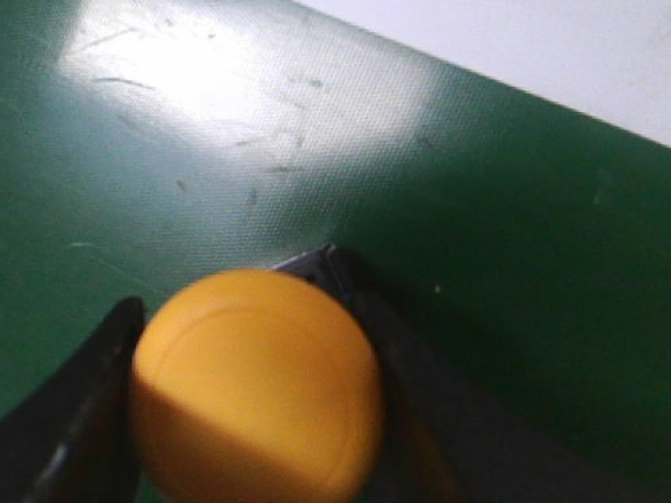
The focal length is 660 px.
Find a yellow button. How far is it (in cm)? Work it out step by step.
Pixel: (255, 395)
Edges: (131, 386), (379, 386)
Span in the image = 379 - 131 = 248 px
True span ≈ 3.4 cm
Distance = focal length * true span / span in the image = 660 * 3.4 / 248 = 9.0 cm
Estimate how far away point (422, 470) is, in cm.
7.4
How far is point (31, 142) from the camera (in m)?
0.180
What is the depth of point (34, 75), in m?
0.181
